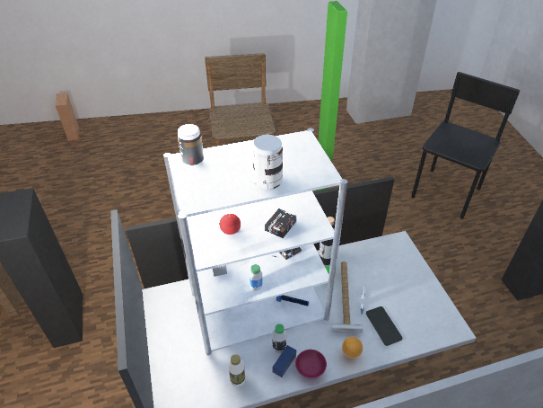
(1) Of the jar at (190,145) and the bottle at (256,278), which has the smaller depth? Reply in plain English.
Solution: The jar.
(2) Where along the depth axis is the point at (206,338), counting from the camera in feet? Reply in plain English.
Solution: Depth: 5.1ft.
(3) How far off is the point at (352,341) from whoever took this picture in feet? Reply in plain English.
Solution: 5.2ft, roughly.
(4) What distance separates the point at (344,306) from the camera in feet? Reply in plain English.
Solution: The camera is 5.7ft from the point at (344,306).
(5) Is it the case that the point at (238,363) is closer to the camera than the point at (328,254)? True or false?
Solution: true
(6) quick q: the point at (197,161) under 1.8ft from the cam? True or false?
Solution: false
